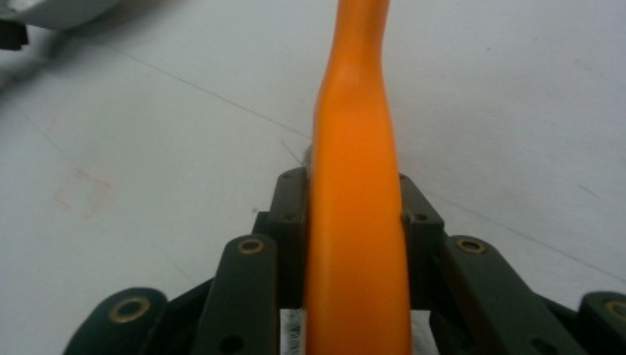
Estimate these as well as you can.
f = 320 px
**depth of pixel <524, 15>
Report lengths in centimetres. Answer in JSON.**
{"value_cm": 16.4}

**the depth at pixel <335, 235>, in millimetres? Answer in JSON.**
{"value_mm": 76}

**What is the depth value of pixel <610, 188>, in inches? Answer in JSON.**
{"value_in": 4.6}

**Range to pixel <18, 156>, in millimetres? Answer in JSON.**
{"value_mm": 250}

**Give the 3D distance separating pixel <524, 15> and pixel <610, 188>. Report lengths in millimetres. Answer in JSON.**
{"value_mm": 99}

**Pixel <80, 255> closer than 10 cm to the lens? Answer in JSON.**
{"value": false}

